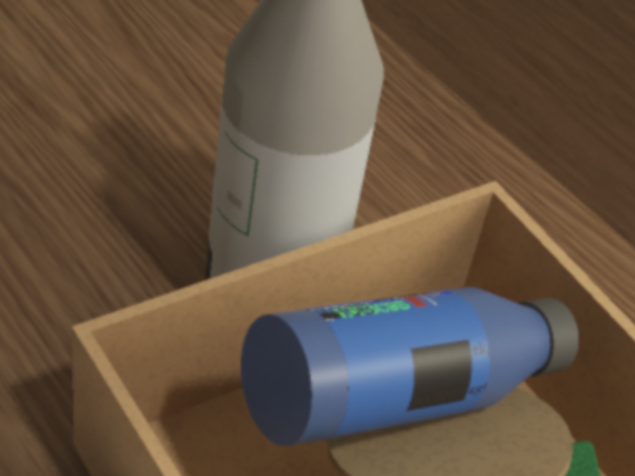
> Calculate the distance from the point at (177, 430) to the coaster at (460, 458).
5in.
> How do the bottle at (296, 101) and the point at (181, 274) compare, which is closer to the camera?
The bottle at (296, 101).
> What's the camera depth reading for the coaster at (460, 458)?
19in.
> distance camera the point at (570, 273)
21in.
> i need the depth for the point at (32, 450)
21in.
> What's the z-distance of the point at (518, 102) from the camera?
87in.
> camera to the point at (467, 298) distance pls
19in.
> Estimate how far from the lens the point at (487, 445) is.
19in.
